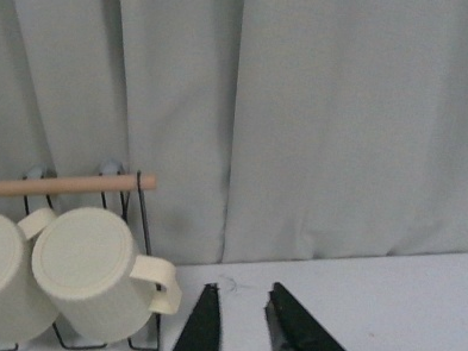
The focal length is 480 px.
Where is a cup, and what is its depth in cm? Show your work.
Pixel: (87, 263)
Endpoints: (60, 310), (136, 247)
Size in the image = √((136 − 60)² + (310 − 247)²) = 99 px
Physical size ≈ 7.1 cm
Distance from the camera = focal length × physical size / size in the image = 480 × 7.1 / 99 = 34.4 cm
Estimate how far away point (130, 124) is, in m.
0.419
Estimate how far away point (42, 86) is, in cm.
39.5
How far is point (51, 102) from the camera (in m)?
0.406
